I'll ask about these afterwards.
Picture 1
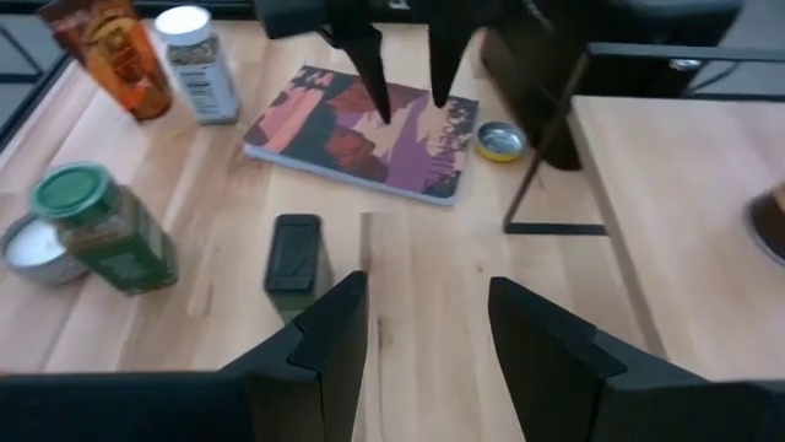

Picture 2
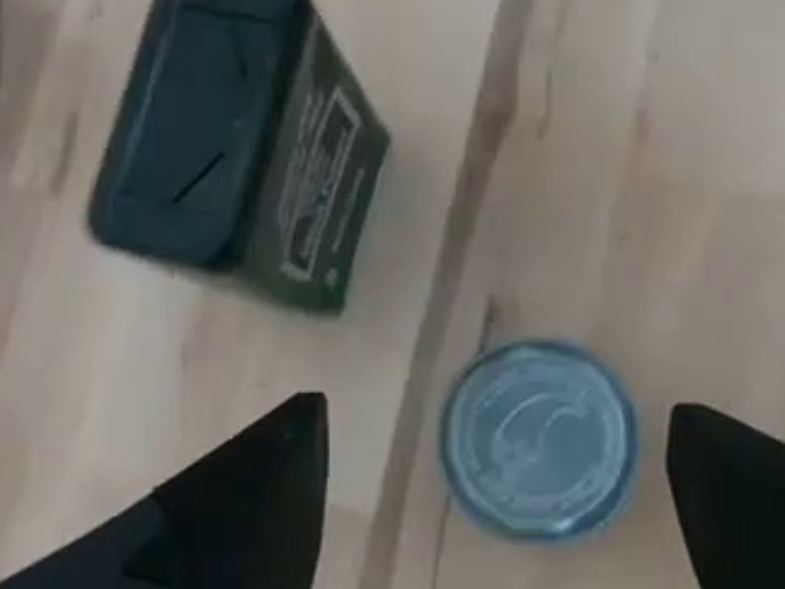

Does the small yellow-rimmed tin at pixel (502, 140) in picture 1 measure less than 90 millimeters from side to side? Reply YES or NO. YES.
